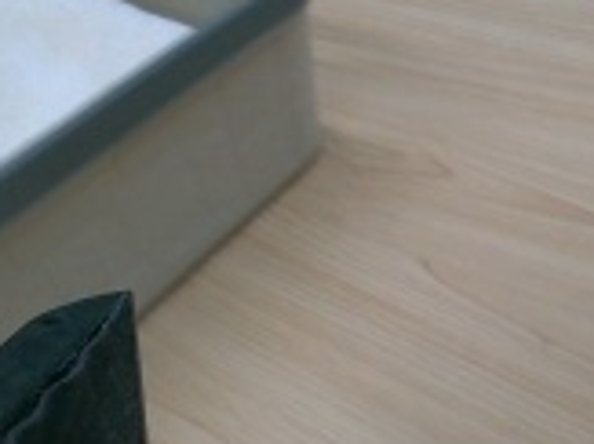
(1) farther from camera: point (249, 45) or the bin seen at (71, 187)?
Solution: Point (249, 45)
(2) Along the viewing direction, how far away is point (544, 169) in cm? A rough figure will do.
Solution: Roughly 32 cm
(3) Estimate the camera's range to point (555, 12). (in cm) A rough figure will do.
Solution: Roughly 41 cm
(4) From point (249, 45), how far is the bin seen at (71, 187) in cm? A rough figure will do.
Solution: Roughly 8 cm
